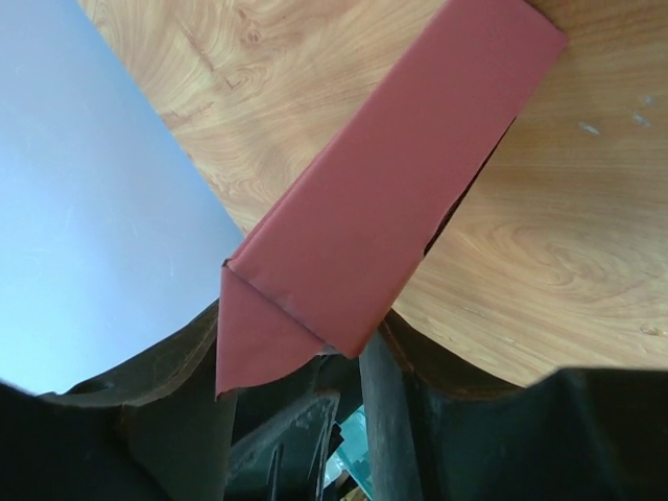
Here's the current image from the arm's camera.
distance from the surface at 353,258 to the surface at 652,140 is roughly 6.6 cm
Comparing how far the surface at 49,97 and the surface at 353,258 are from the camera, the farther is the surface at 49,97.
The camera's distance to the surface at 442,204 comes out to 9.6 cm.
